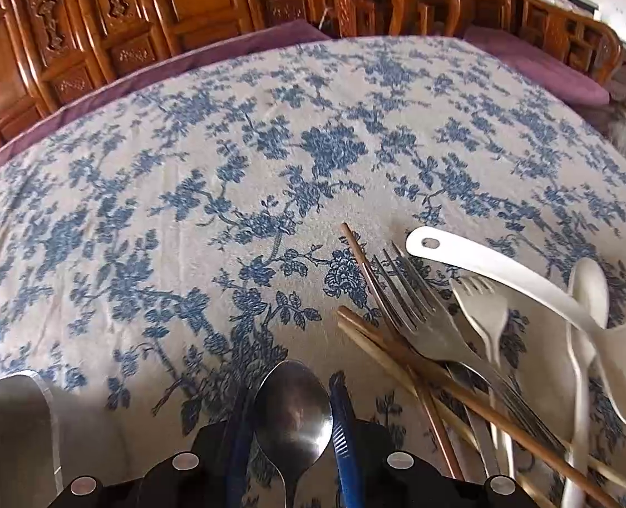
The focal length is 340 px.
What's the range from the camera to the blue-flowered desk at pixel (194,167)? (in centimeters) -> 25.9
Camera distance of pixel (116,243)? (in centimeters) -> 21.6
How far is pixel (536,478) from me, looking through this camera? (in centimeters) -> 10.8
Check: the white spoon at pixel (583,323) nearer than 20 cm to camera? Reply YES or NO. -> YES
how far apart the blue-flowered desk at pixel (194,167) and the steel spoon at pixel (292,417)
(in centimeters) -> 21.4
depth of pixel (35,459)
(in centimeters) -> 11.7
